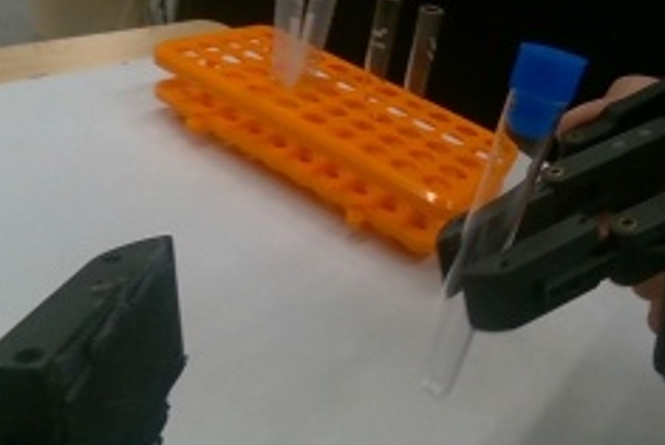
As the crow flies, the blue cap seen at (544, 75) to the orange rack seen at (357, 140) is 229mm.
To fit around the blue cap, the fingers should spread 14mm.
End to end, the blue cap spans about 22mm.
